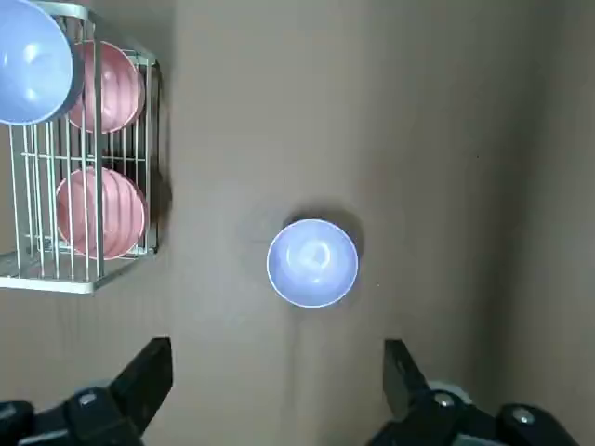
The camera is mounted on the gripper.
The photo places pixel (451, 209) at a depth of 57 centimetres.
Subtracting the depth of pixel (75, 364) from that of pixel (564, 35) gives -11 centimetres.
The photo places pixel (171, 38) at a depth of 55 centimetres.
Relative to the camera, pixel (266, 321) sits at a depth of 61 centimetres.
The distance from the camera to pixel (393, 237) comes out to 58 centimetres.
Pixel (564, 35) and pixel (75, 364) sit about 96 centimetres from each other.
